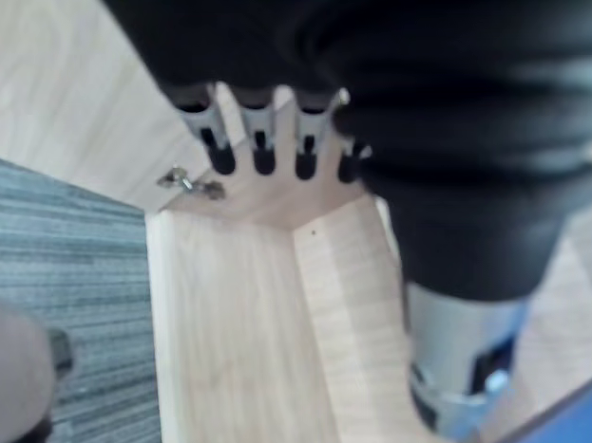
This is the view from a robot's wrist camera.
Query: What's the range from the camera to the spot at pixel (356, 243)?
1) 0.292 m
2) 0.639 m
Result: 2) 0.639 m
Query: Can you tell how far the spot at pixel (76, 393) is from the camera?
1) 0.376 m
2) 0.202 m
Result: 1) 0.376 m
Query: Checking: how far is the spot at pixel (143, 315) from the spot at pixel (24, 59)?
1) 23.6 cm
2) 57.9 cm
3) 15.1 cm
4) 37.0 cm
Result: 4) 37.0 cm
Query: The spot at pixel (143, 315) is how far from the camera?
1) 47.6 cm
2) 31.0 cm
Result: 1) 47.6 cm
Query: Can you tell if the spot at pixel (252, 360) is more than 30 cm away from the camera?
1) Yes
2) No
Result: 1) Yes
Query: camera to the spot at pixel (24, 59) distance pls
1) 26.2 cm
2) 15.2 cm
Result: 1) 26.2 cm
